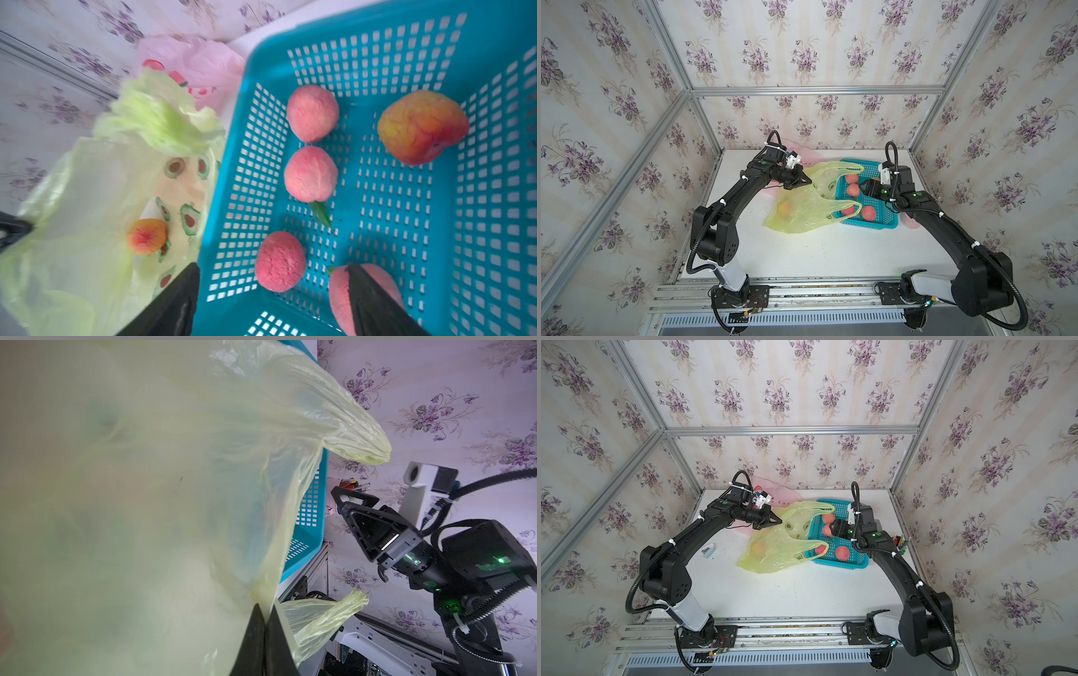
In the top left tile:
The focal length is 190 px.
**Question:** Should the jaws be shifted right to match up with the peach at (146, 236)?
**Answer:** no

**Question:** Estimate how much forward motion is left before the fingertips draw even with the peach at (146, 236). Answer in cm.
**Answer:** 20.2

